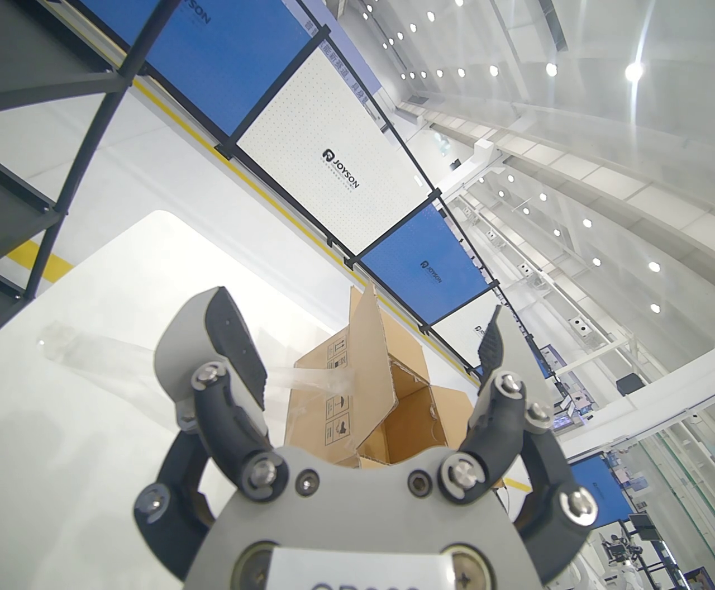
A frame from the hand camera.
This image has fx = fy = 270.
(1) Which would the camera see as farther away: the spot at pixel (380, 68) or the spot at pixel (148, 172)?
A. the spot at pixel (380, 68) B. the spot at pixel (148, 172)
Solution: A
(2) I want to know how far the spot at pixel (145, 28) is from the camera.
A. 0.54 meters B. 0.38 meters
Solution: B
(3) Compute the depth of the spot at pixel (261, 25) in camera coordinates.
A. 0.53 meters B. 0.93 meters C. 1.64 meters
Solution: C
(4) Which is further into the scene, the spot at pixel (536, 162) or the spot at pixel (217, 147)?
A. the spot at pixel (536, 162) B. the spot at pixel (217, 147)
Solution: A
